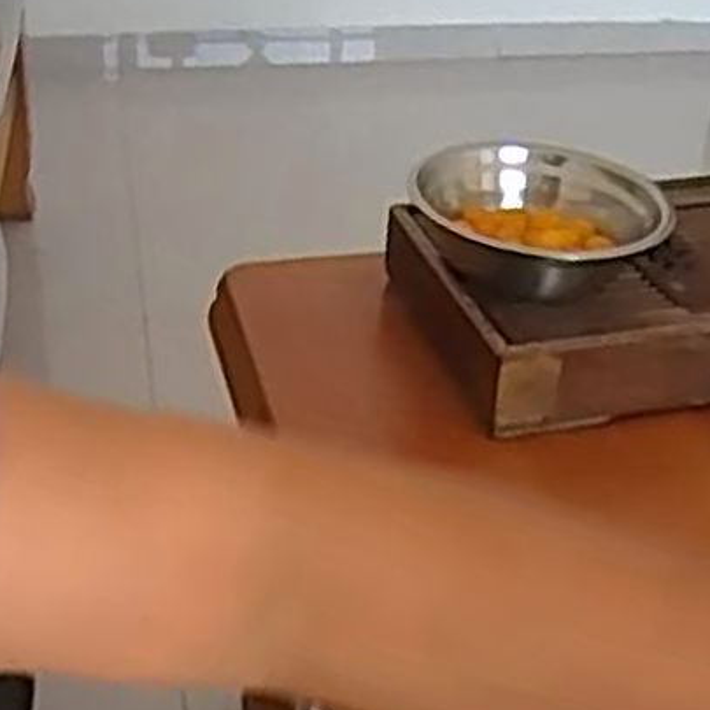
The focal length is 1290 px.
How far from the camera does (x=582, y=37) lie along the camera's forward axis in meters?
2.752

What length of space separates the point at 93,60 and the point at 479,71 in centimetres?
84.0

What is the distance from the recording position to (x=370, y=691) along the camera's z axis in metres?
0.315

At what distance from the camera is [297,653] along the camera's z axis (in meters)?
0.315

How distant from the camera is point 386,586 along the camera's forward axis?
0.310 metres

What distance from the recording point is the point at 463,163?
93.1cm

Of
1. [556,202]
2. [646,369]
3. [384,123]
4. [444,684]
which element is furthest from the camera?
[384,123]

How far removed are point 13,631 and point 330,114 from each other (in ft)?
7.865

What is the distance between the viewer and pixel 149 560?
29.8 cm

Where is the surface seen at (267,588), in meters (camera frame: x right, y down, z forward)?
(-0.021, 0.055, 0.313)

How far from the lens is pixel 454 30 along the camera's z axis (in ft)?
9.242

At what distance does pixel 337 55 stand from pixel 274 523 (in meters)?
2.552

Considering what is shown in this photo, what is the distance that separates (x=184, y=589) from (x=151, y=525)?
0.017 m

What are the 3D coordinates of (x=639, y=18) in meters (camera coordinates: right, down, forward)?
(0.594, -0.705, 2.690)

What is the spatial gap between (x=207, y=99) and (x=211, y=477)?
7.712 feet

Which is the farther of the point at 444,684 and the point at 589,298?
the point at 589,298

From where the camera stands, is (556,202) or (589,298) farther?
(556,202)

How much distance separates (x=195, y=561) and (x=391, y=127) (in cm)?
237.1

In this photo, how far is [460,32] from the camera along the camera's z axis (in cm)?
283.1

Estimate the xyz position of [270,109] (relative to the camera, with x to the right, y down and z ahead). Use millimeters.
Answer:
(-170, -498, 2586)

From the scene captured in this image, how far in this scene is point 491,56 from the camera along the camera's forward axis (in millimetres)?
2817

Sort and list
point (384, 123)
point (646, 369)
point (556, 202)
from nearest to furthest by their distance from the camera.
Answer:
point (646, 369) → point (556, 202) → point (384, 123)

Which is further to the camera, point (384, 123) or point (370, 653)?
point (384, 123)
